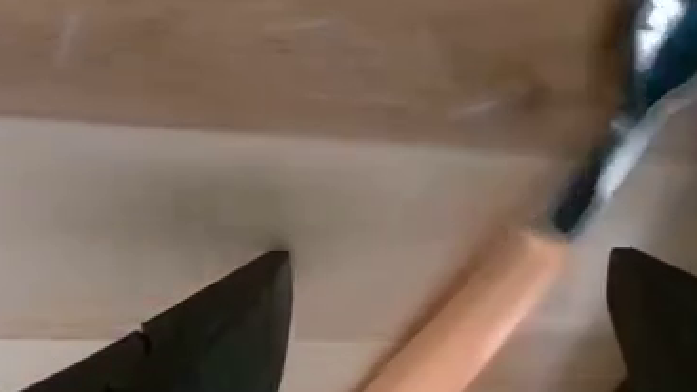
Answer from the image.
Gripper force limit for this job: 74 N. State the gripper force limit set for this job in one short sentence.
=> The gripper force limit is 74 N.
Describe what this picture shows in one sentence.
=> A blurry close-up shows a tool or utensil with an orange-brown handle and a shiny metal end on a wooden surface, with a gripper's dark fingers at the lower edge.
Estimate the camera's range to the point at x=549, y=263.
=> Approx. 11.5 cm
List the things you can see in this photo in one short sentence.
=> A tool or utensil with an orange-brown handle and a shiny metal end, a wooden surface, and two dark gripper fingers.
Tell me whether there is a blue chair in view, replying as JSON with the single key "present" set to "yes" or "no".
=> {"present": "no"}
